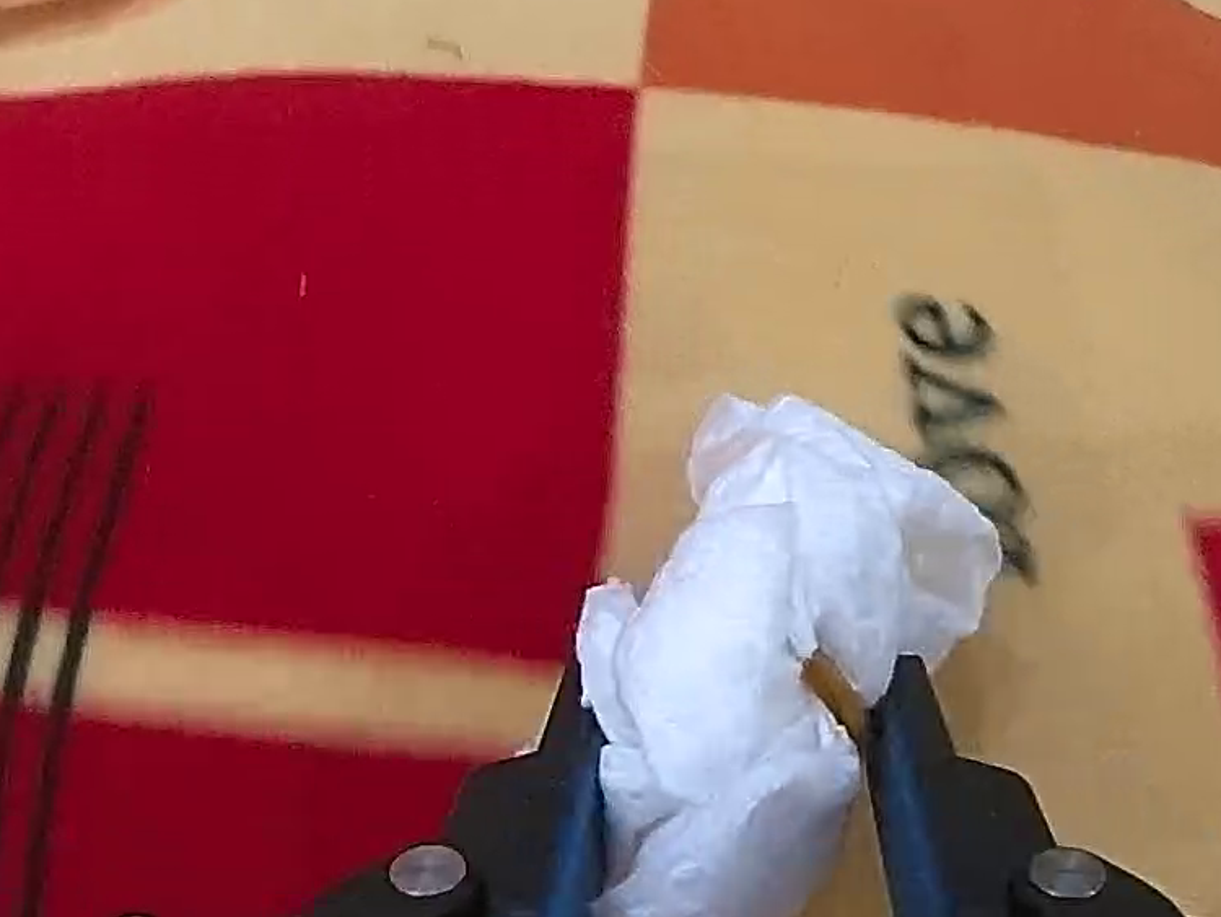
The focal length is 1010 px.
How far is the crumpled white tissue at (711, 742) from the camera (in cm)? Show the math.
Physical span ~ 3.3 cm
Edge pixels: (580, 663), (846, 824)
Span in the image = sqrt((846 - 580)**2 + (824 - 663)**2) = 311 px
Distance = focal length * physical span / span in the image = 1010 * 3.3 / 311 = 10.7 cm
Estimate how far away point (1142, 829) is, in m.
0.13
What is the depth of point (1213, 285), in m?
0.20
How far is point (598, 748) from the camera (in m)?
0.10
